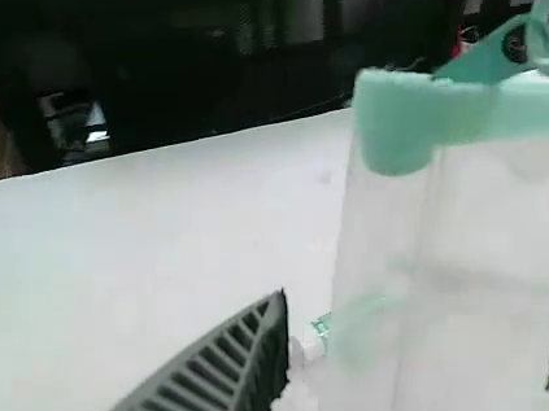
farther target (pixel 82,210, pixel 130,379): pixel 82,210
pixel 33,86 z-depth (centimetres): 162.5
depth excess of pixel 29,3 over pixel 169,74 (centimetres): 78.4
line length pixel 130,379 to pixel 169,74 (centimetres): 39.3
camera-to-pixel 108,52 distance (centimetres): 62.5
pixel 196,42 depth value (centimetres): 61.5
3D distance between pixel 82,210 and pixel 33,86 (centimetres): 129.0
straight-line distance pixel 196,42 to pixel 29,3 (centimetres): 101.0
